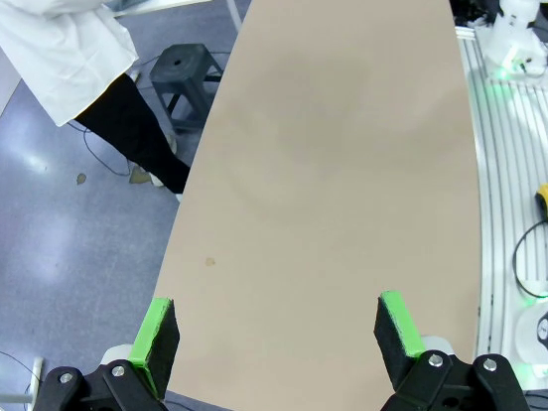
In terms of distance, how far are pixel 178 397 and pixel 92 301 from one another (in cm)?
69.0

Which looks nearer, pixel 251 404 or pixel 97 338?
pixel 251 404

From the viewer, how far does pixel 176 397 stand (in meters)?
1.416

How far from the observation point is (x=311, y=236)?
0.655 meters

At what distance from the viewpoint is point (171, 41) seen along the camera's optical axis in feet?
7.856

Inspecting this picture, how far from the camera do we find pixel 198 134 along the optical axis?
77.24 inches

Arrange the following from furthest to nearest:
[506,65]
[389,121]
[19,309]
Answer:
[19,309], [506,65], [389,121]

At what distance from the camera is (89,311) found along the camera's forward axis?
167.0 centimetres

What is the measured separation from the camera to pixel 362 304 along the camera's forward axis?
58.7cm

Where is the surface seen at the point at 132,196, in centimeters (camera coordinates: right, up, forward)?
(-78.4, 5.2, 189.3)

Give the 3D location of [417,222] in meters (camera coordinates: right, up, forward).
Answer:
(0.263, -0.032, 0.624)

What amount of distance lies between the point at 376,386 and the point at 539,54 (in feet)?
3.281

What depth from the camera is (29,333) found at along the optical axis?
1.687 meters

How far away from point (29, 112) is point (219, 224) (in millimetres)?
2793

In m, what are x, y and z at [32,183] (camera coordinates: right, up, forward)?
(-1.710, 0.156, 2.145)

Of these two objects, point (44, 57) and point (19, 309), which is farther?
point (19, 309)

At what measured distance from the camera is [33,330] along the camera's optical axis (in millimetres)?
1689

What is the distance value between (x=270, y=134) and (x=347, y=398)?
0.545m

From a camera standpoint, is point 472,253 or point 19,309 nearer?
point 472,253

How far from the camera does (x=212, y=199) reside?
2.395 ft

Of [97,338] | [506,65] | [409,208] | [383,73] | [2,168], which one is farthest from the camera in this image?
[2,168]

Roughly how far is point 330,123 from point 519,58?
0.645m

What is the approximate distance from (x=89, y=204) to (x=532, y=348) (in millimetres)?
2150
